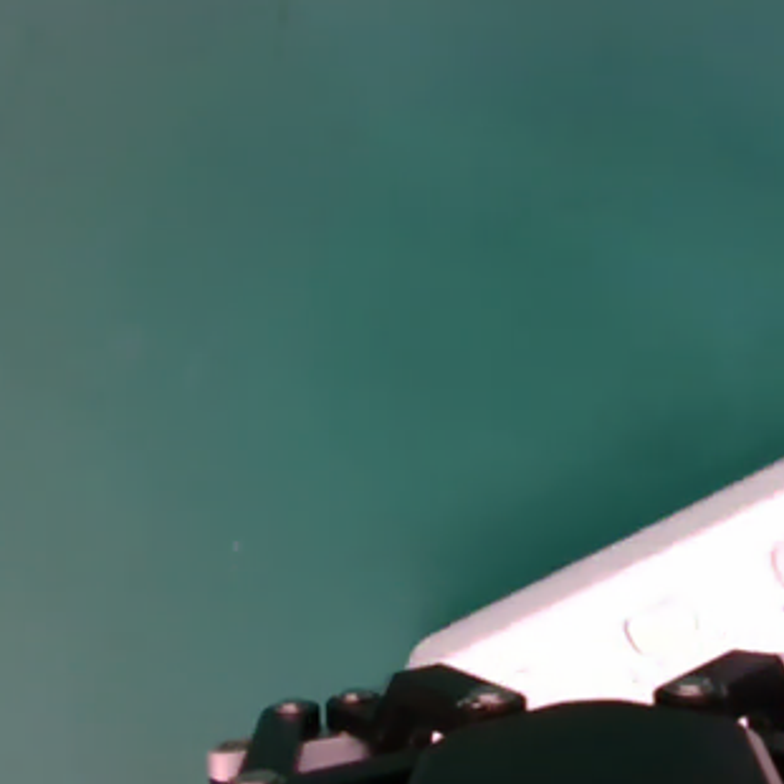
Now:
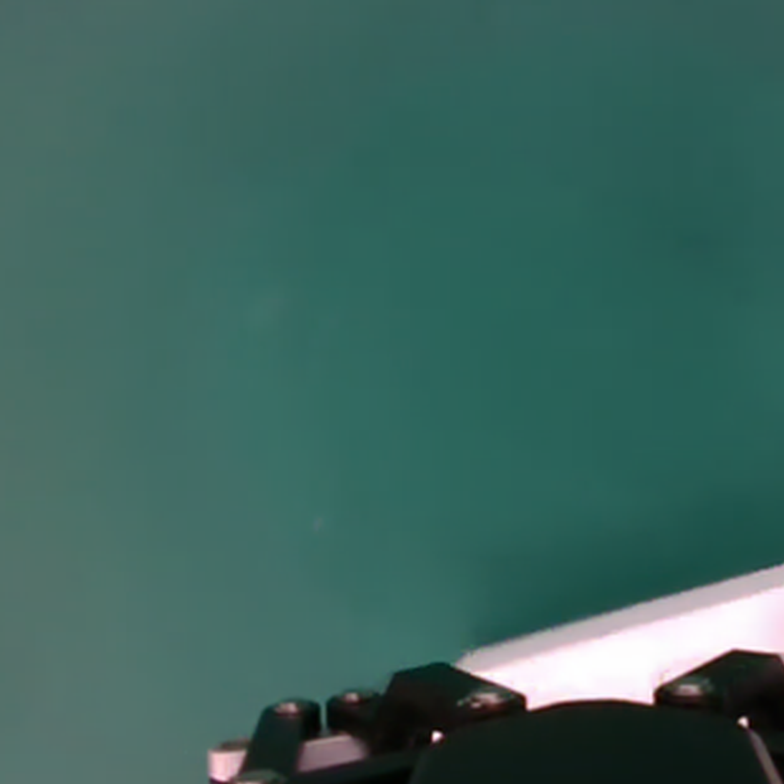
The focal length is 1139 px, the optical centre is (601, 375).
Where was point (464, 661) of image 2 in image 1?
[428, 642]
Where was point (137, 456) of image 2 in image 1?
[43, 511]
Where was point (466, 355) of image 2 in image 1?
[370, 348]
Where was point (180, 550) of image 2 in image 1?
[111, 594]
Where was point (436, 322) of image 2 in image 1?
[332, 321]
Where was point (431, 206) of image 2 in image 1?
[302, 204]
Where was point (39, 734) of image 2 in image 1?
out of view
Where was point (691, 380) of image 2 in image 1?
[601, 333]
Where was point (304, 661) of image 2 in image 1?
[266, 675]
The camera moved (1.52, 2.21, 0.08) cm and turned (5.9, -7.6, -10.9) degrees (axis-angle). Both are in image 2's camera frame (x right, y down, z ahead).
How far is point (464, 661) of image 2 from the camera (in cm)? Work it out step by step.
Match in image 1: (428, 642)
Lens distortion: small
With the camera's turn undone = (428, 642) rotated by (-5.9, 7.6, 10.9) degrees = (518, 740)
Parallax in y = 740 - 661 = 79 px
Pixels from centre = 740 - 375 = 365 px
Depth = (focal length * move down - pixels from centre * move ahead) / parallax = (1139 * 2.21 - 365 * 0.08) / 79 = (2517.19 - 29.2) / 79 = 2487.99 / 79 = 31.5 cm
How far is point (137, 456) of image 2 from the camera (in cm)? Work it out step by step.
Match in image 1: (43, 511)
Lens distortion: small
With the camera's turn undone = (43, 511) rotated by (-5.9, 7.6, 10.9) degrees = (188, 530)
Parallax in y = 530 - 456 = 74 px
Pixels from centre = 530 - 375 = 155 px
Depth = (focal length * move down - pixels from centre * move ahead) / parallax = (1139 * 2.21 - 155 * 0.08) / 74 = (2517.19 - 12.4) / 74 = 2504.79 / 74 = 33.8 cm
